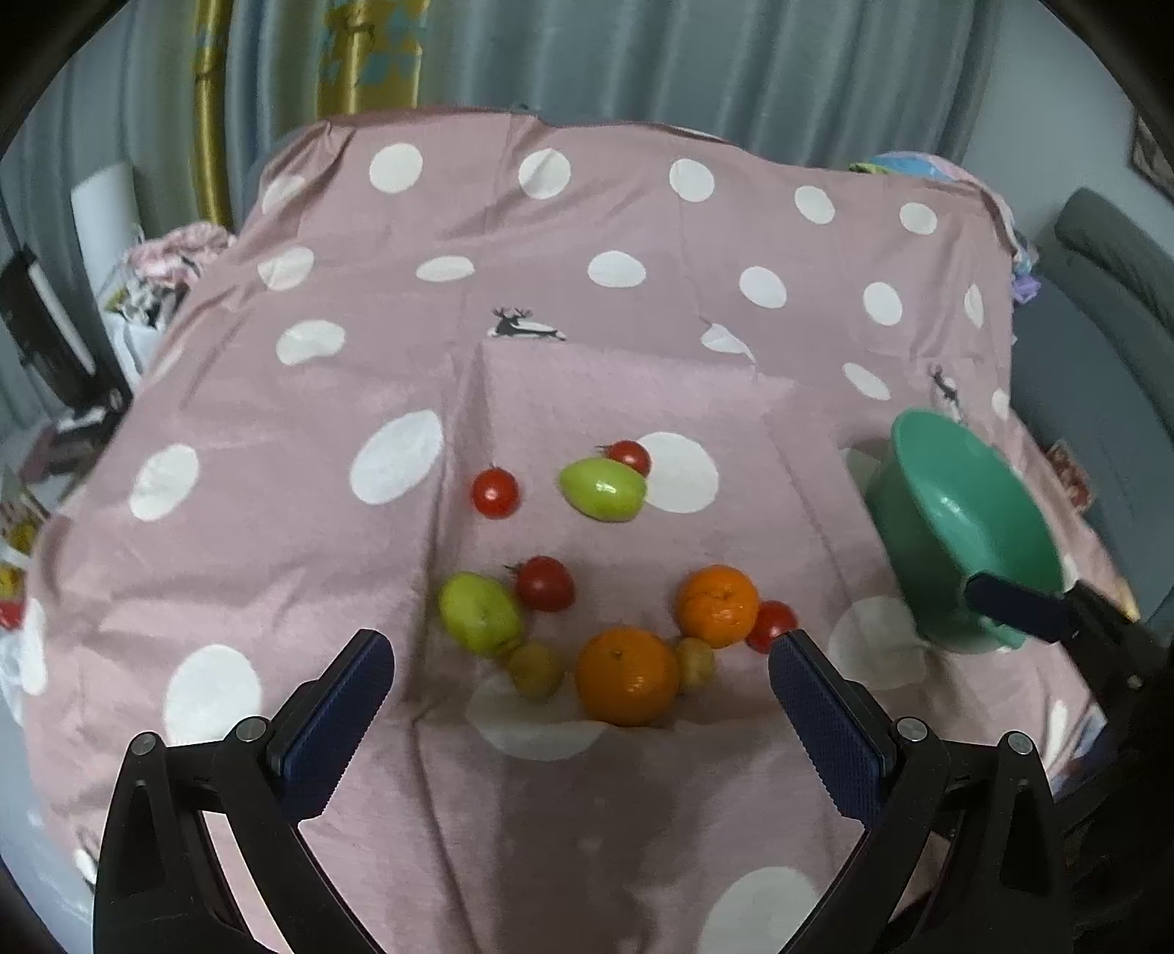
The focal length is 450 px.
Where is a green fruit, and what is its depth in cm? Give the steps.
Location: (601, 488)
Opposite edges: (560, 474), (642, 503)
Size in pixels = sqrt((642 - 560)**2 + (503 - 474)**2) = 87 px
Physical size ~ 5.1 cm
Depth = focal length * physical size / size in pixels = 450 * 5.1 / 87 = 26.4 cm
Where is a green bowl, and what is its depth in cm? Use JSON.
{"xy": [952, 511], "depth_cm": 31.7}
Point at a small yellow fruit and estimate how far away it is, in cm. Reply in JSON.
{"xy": [536, 671], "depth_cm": 19.2}
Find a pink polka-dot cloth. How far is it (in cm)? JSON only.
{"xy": [438, 296], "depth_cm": 41.6}
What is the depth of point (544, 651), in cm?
19.9
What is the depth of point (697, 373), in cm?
34.7
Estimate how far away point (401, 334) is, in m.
0.364
